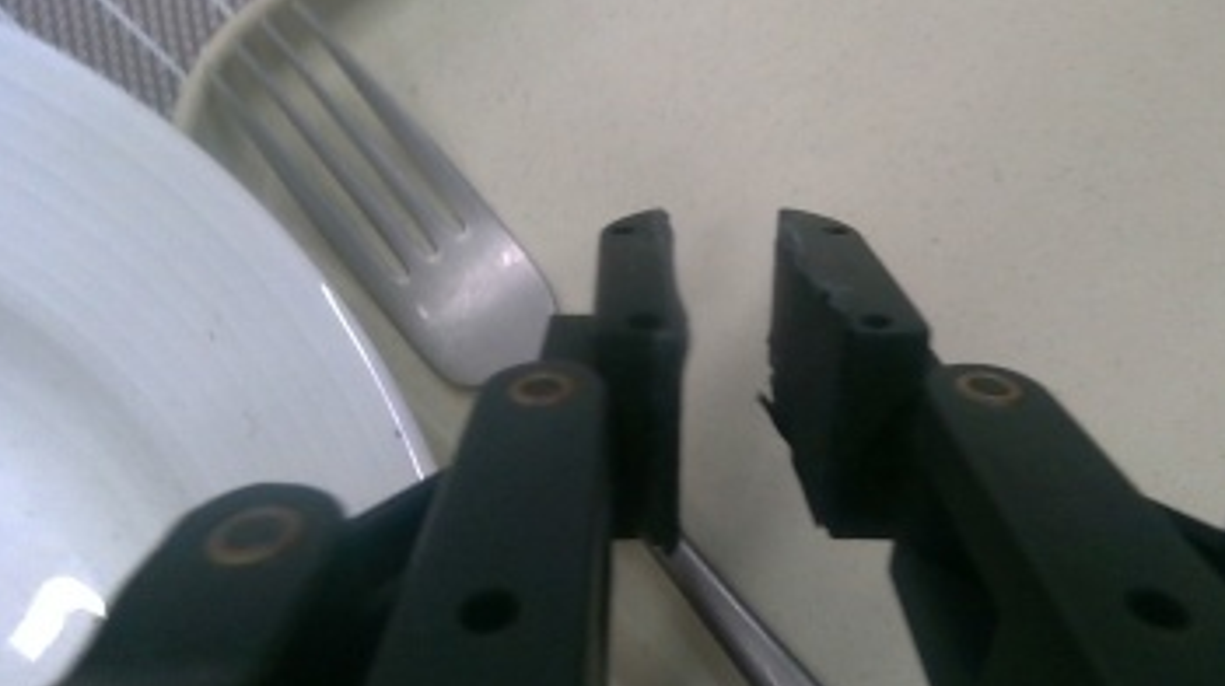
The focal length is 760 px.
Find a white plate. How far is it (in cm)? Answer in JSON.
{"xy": [159, 376], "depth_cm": 9.6}
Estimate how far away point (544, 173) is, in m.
0.127
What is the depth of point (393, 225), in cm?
12.4
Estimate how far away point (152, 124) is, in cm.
9.3
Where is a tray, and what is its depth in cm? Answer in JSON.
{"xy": [1090, 113], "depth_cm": 13.8}
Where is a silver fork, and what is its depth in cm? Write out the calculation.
Location: (421, 239)
Opposite edges: (332, 243), (442, 151)
Apparent size = √((442 − 332)² + (243 − 151)²) = 143 px
Real size ≈ 2.3 cm
Distance from the camera = focal length × real size / apparent size = 760 × 2.3 / 143 = 12.2 cm
